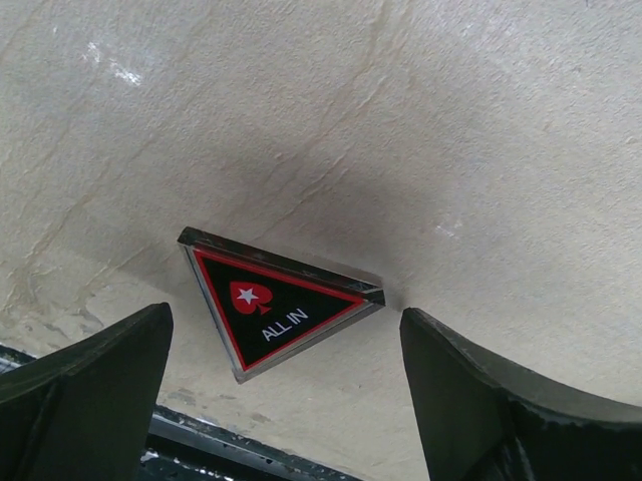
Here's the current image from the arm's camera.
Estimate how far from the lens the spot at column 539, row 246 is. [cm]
14.2

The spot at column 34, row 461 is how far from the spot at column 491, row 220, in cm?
12.9

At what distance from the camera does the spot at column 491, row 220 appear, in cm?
13.7

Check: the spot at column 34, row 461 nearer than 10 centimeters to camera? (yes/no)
yes

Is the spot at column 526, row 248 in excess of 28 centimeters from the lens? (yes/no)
no

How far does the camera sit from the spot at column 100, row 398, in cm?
9.4

